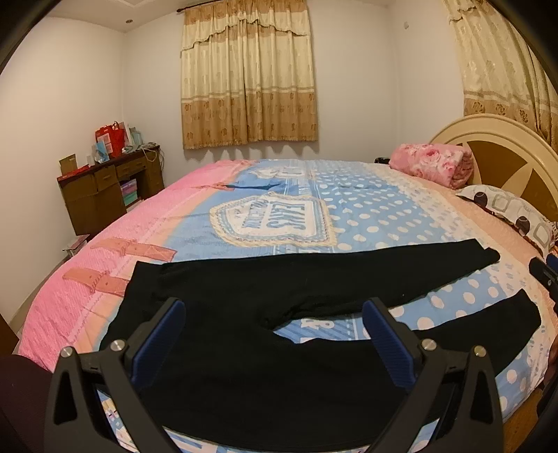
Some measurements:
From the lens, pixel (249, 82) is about 1.794 m away.
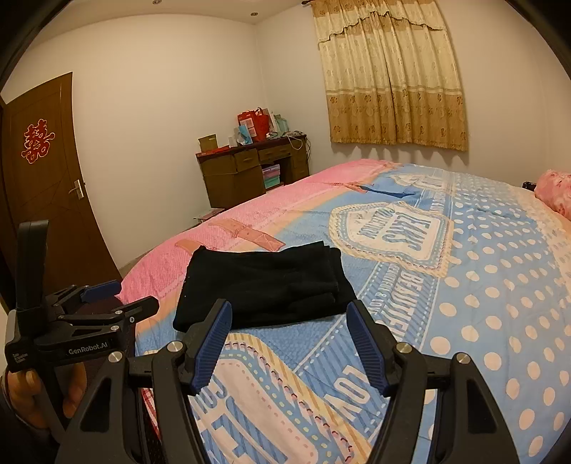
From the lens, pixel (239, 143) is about 2.234 m away.
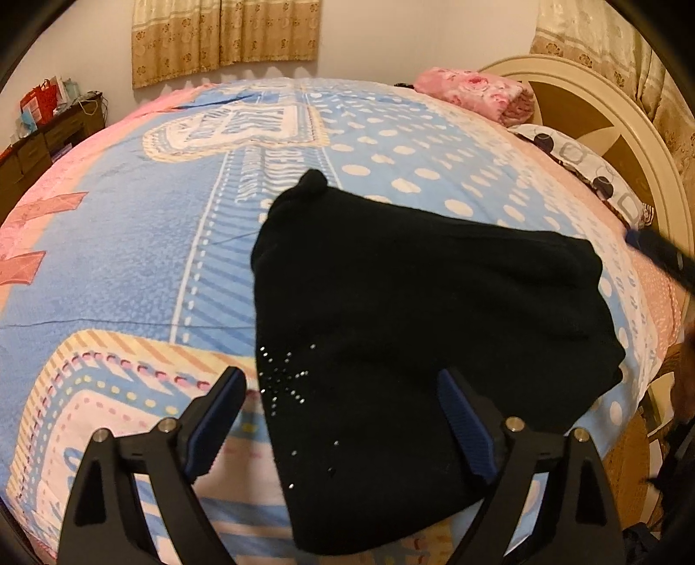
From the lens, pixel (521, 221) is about 0.250 m away.
